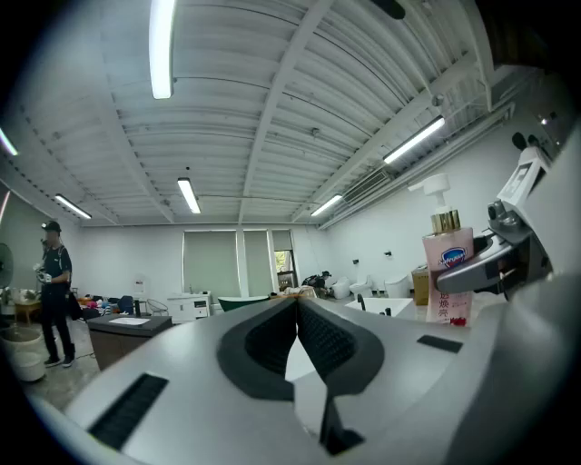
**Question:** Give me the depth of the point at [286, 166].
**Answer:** roughly 223.9 cm

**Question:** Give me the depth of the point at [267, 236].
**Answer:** roughly 422.9 cm

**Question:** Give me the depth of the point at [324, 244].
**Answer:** roughly 500.5 cm

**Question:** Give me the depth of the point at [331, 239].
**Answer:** roughly 481.8 cm

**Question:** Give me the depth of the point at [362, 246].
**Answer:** roughly 372.7 cm

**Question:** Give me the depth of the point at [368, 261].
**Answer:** roughly 357.0 cm

